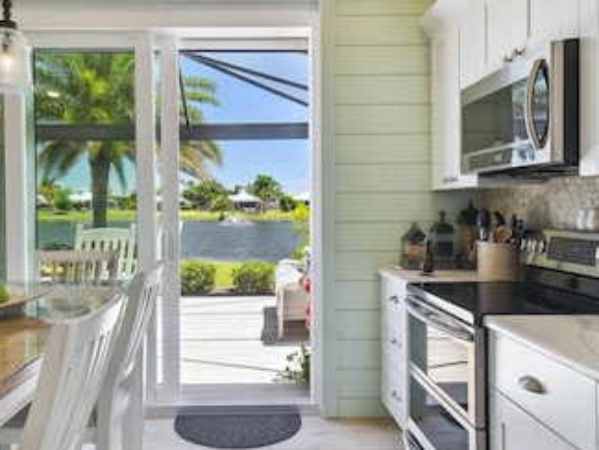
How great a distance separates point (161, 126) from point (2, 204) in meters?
1.08

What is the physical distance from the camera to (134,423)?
6.63 feet

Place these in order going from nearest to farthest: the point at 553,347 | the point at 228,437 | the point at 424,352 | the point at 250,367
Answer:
1. the point at 553,347
2. the point at 424,352
3. the point at 228,437
4. the point at 250,367

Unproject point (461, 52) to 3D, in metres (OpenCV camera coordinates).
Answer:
(0.82, -0.88, 2.71)

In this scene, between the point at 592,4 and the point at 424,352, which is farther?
the point at 424,352

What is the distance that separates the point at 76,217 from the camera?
307 centimetres

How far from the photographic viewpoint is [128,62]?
308 centimetres

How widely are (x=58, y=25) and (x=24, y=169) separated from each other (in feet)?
2.93

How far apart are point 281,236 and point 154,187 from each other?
1424mm

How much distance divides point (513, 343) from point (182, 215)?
7.65 ft

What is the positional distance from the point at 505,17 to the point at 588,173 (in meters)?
0.86

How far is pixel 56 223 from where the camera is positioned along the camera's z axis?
3062 mm

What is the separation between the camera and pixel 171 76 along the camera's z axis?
10.3 feet

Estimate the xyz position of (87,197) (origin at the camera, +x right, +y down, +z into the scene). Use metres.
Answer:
(-1.33, -0.17, 3.08)

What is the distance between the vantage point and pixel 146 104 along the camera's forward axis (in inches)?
120

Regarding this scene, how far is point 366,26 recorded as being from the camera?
10.2 ft

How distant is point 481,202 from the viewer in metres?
3.21

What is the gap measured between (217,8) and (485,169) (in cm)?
188

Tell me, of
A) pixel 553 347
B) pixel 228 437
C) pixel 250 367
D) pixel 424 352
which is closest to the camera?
pixel 553 347

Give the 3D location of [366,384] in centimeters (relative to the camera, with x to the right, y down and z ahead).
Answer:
(39, 96, 311)

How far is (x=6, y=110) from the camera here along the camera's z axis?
9.73 ft

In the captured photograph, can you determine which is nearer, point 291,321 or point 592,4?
point 592,4

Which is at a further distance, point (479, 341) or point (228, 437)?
point (228, 437)
